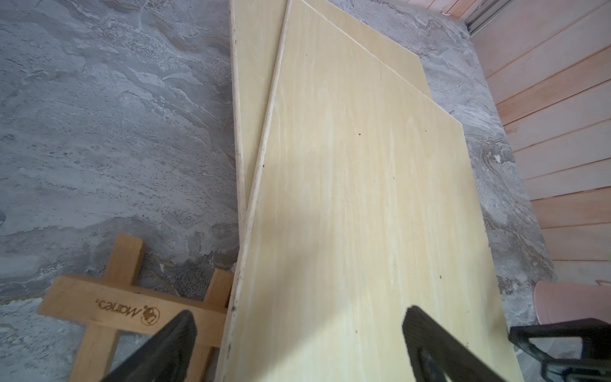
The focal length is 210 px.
Question: depth check: the easel at (109, 307) beyond the point at (220, 27)?
A) No
B) Yes
Answer: A

Question: please estimate depth for the board at (364, 198)
A) 0.297 m
B) 0.171 m
Answer: B

Question: Estimate how far from the lens the point at (218, 206) is.
A) 0.448 m
B) 0.939 m
C) 0.214 m
D) 1.968 m
Answer: C

Question: Please tell me the depth of the point at (306, 351) as seen from the camera.
A) 0.057 m
B) 0.119 m
Answer: B

Question: How far away does the point at (222, 362) sit from the point where this was shot?
A) 0.168 m
B) 0.273 m
C) 0.103 m
D) 0.063 m
Answer: C

Question: What depth does the camera see the point at (92, 116) at?
A) 0.595 m
B) 0.336 m
C) 0.190 m
Answer: C

Question: What depth does the camera see the point at (154, 240) at?
A) 0.188 m
B) 0.362 m
Answer: A

Question: What's the camera's distance to the point at (348, 152)?
A) 0.046 m
B) 0.090 m
C) 0.023 m
D) 0.176 m
Answer: D

